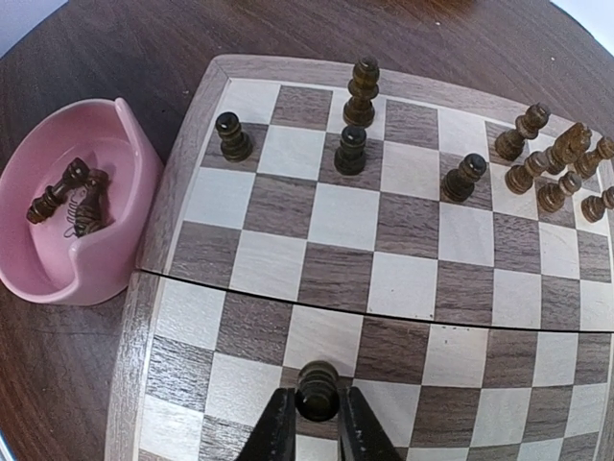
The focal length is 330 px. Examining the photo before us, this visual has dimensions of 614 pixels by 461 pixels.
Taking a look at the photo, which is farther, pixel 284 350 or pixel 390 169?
pixel 390 169

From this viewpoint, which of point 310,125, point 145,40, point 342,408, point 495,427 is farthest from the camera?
point 145,40

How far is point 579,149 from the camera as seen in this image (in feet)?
0.424

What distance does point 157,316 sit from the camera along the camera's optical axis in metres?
0.136

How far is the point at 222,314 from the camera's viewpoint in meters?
0.137

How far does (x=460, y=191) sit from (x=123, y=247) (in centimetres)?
16.4

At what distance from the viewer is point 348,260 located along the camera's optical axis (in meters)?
0.144

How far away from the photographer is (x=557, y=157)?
0.146 metres

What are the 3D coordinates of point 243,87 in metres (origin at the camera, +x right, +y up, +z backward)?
(-0.040, 0.082, -0.177)

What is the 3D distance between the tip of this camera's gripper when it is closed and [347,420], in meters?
0.020

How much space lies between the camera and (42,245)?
16.4 centimetres

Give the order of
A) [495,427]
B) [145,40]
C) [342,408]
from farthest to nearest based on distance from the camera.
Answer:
[145,40], [495,427], [342,408]

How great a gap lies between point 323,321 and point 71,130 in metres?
0.204

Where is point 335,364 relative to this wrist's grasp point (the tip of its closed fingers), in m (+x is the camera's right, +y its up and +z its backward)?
(0.008, -0.003, -0.037)

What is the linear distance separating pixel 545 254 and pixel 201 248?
0.176 meters

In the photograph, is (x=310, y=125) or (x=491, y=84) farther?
(x=491, y=84)

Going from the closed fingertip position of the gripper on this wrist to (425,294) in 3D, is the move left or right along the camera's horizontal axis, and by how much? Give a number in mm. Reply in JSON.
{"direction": "right", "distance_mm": 49}

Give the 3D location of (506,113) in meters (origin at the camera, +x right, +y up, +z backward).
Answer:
(0.122, 0.072, -0.171)

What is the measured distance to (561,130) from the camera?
169 millimetres

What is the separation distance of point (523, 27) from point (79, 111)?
1.297 ft

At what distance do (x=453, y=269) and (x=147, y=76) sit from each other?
0.252m

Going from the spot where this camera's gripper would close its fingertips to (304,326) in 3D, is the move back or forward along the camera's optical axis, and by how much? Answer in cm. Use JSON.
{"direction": "forward", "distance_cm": 4.3}

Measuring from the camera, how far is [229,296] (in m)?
0.140

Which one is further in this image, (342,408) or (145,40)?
(145,40)

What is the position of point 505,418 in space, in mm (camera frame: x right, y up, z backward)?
(92, -91, -118)

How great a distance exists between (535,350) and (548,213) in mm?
75

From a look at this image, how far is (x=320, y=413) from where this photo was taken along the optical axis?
84 millimetres
